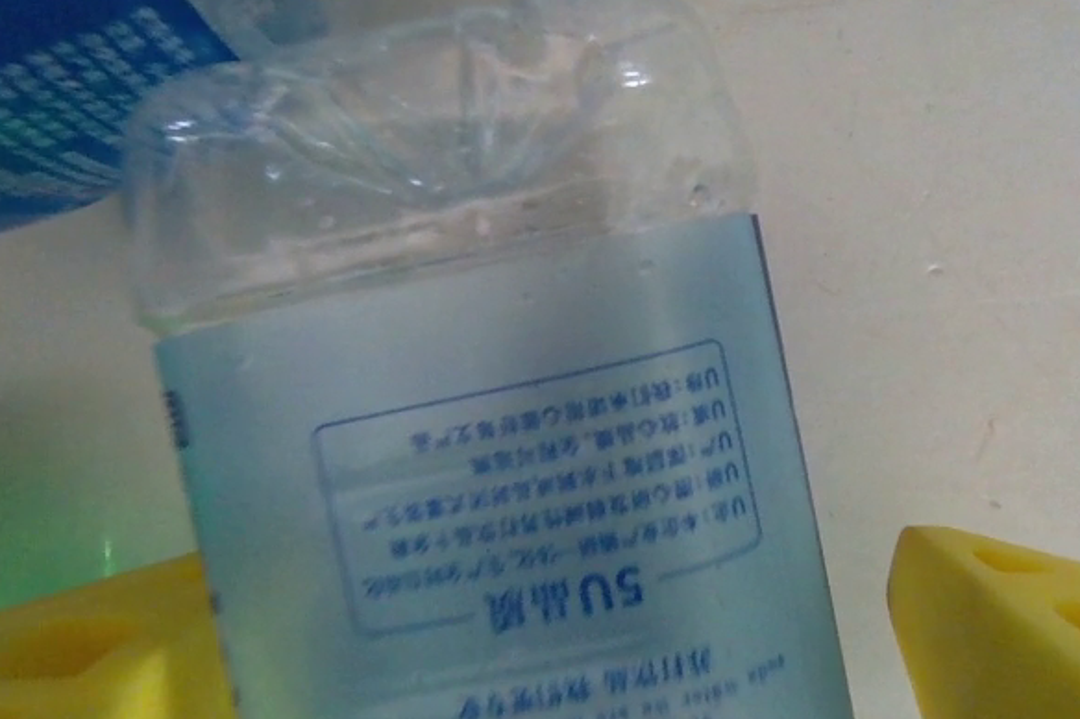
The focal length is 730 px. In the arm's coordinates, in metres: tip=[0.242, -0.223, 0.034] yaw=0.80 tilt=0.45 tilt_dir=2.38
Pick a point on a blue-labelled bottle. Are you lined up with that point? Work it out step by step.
Blue-labelled bottle: pixel (435, 353)
Going straight down, the gripper lands at: (599, 567)
Error right in the picture ≈ -0.012 m
Error up in the picture ≈ 0.030 m
Picture right, in the arm's axes = (cos(yaw), sin(yaw)) = (cos(0.80), sin(0.80)) = (0.697, 0.717)
Picture up, in the arm's axes = (-sin(yaw), cos(yaw)) = (-0.717, 0.697)
Move = error right × picture right + error up × picture up = -0.012 × (0.697, 0.717) + 0.030 × (-0.717, 0.697) = (-0.030, 0.012) m
Target = tip + move = (0.242, -0.223) + (-0.030, 0.012) = (0.212, -0.211) m
Distance to move = √((-0.030)² + 0.012²) = 0.032 m
Lined up (within 0.02 m)? 0.032 ≥ 0.02, so no
